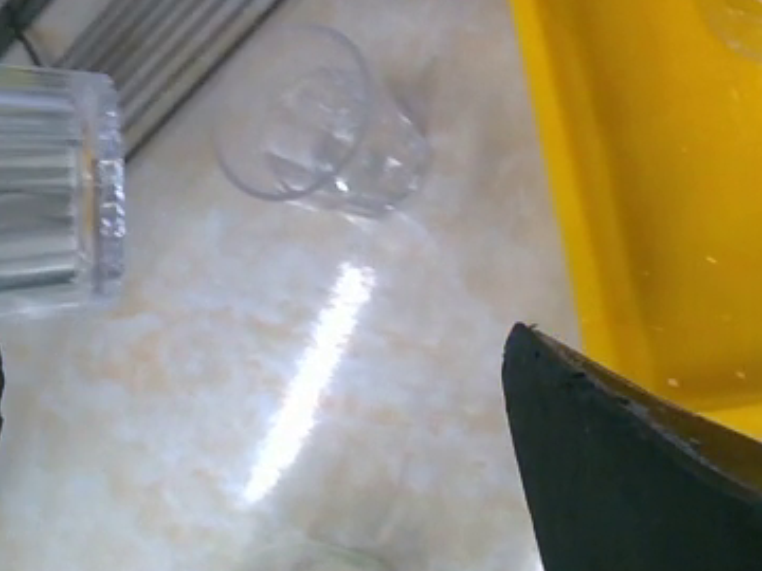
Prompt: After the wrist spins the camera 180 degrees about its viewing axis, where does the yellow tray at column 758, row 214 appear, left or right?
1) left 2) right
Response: 1) left

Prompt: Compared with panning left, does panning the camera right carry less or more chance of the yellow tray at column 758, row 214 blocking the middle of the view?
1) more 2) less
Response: 1) more

